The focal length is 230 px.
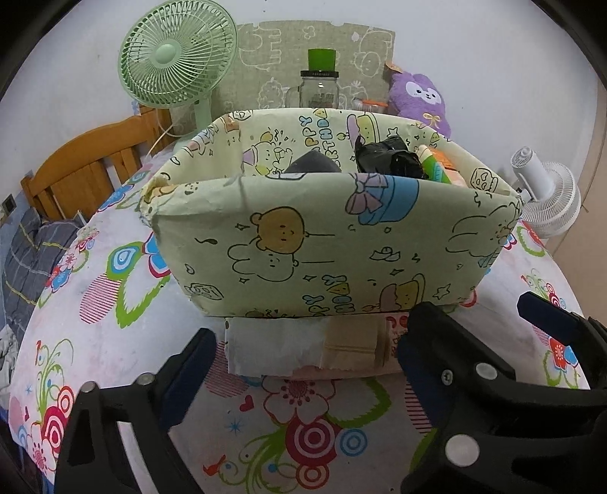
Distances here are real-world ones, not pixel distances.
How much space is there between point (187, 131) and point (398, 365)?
25.72 inches

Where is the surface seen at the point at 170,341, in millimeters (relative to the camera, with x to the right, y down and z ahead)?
(-92, 52, 135)

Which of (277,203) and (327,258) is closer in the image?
(277,203)

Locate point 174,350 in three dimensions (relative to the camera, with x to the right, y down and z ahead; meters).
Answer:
(-0.087, 0.057, 0.130)

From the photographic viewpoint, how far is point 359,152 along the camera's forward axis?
15.4 centimetres

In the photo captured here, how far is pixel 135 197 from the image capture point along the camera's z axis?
27.4 centimetres

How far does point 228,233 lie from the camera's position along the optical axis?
8.6cm

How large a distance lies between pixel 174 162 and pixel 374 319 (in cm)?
13.4

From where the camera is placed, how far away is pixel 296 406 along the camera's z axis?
0.112 metres

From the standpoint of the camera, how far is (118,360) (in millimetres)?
120

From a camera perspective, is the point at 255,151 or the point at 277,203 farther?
the point at 255,151

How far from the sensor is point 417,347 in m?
0.076

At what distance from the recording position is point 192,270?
101mm

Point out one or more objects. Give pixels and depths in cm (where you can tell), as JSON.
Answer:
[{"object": "green lid", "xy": [322, 60]}, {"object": "black plastic bag", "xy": [387, 158], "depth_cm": 12.3}, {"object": "green fan", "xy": [178, 61]}, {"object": "pale green cartoon-print box", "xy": [323, 243], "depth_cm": 9.4}]

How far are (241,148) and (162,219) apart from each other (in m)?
0.151

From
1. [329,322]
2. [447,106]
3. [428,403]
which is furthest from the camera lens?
[447,106]

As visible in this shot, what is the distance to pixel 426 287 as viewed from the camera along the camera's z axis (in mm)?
127

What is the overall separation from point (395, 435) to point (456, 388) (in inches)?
3.02
